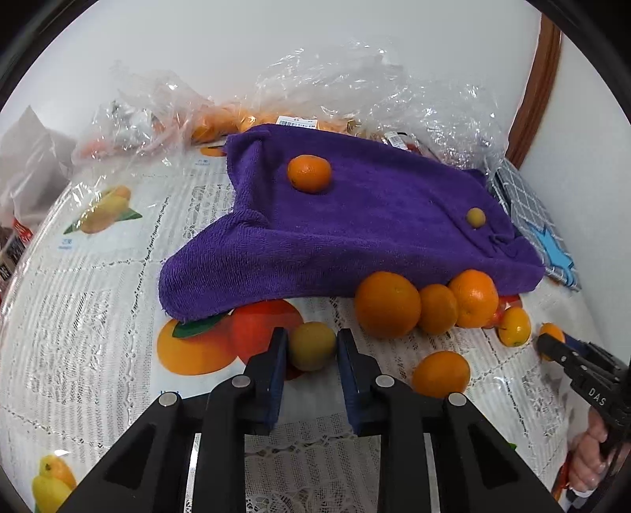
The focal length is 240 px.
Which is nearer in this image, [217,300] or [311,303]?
[217,300]

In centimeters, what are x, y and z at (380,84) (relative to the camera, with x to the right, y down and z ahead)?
(11.8, -32.5, 31.1)

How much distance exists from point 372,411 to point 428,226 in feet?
0.695

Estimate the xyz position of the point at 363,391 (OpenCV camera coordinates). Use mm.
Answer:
(18, 40, 74)

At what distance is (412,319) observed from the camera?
12.6 cm

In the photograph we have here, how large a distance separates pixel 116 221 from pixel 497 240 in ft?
1.356

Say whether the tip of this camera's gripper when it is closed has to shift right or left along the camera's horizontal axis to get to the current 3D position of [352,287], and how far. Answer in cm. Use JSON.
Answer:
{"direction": "right", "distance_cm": 2.6}

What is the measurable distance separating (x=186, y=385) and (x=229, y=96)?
1.287 ft

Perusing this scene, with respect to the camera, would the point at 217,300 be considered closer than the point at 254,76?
Yes

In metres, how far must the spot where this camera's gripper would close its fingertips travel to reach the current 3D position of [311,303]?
0.024

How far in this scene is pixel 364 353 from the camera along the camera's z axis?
133 millimetres

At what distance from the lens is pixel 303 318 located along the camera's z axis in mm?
140

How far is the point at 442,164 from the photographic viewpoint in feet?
0.985

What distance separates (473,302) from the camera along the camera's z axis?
13.5cm

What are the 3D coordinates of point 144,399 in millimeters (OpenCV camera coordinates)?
(-83, 62, 87)

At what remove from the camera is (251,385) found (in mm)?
74

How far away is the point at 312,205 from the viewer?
0.674 feet

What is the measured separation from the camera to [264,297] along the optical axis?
13.9 cm

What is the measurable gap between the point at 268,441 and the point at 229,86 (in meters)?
0.447

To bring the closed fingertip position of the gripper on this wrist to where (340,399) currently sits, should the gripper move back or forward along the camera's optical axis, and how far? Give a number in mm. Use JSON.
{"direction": "back", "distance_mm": 19}

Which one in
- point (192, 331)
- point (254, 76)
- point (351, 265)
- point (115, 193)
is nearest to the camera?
point (192, 331)

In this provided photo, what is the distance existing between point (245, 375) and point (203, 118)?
0.317 m

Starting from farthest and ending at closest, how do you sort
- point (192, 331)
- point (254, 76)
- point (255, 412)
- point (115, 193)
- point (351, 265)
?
1. point (254, 76)
2. point (115, 193)
3. point (351, 265)
4. point (192, 331)
5. point (255, 412)

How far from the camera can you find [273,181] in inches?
8.62

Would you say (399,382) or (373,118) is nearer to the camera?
(399,382)

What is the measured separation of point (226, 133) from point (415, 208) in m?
0.277

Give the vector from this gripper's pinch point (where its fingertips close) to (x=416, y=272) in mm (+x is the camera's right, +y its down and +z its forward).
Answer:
(68, -35, 16)
